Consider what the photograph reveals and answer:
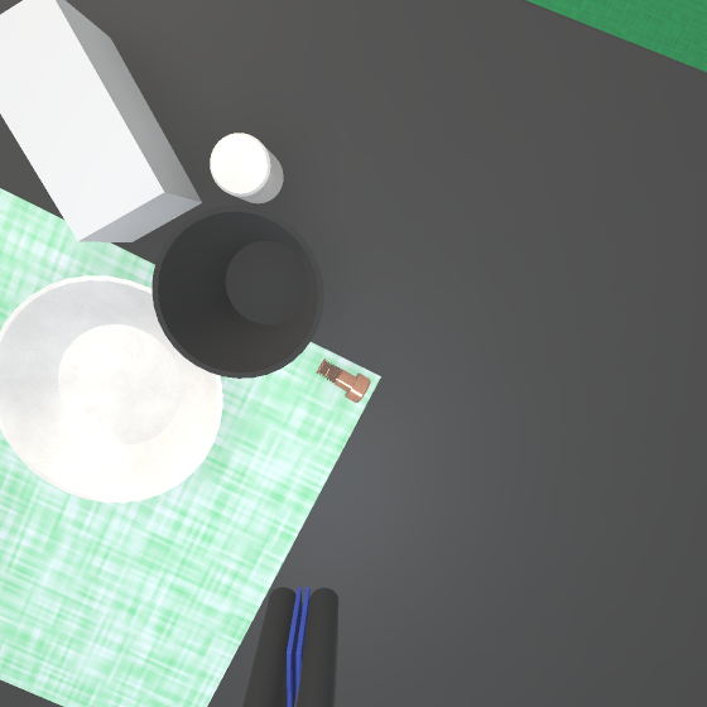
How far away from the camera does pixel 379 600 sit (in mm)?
403

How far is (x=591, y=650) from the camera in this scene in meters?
0.408

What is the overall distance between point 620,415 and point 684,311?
0.080 meters

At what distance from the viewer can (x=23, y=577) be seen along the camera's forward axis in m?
0.404

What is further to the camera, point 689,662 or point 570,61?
point 689,662

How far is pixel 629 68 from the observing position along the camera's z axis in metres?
0.331

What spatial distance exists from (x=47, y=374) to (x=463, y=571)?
0.323 m

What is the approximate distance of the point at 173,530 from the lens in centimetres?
39.5

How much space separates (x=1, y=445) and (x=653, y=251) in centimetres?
46.1

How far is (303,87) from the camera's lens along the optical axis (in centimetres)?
33.6

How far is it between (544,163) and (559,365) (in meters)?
0.131

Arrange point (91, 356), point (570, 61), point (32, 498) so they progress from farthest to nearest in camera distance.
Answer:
1. point (32, 498)
2. point (91, 356)
3. point (570, 61)

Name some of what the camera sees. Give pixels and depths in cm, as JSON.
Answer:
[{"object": "plate", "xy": [102, 393], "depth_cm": 37.1}, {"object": "block", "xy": [86, 125], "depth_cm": 27.8}, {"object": "cylinder", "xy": [245, 168], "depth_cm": 29.6}, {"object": "bolt", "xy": [345, 380], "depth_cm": 35.6}]

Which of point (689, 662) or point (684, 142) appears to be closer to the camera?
point (684, 142)

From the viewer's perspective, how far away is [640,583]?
39.7 cm

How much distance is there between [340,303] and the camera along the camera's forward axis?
361 mm

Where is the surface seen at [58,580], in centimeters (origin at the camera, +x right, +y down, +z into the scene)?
(-21.9, 16.8, 40.4)

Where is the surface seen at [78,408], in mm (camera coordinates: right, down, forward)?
(-188, 38, 374)
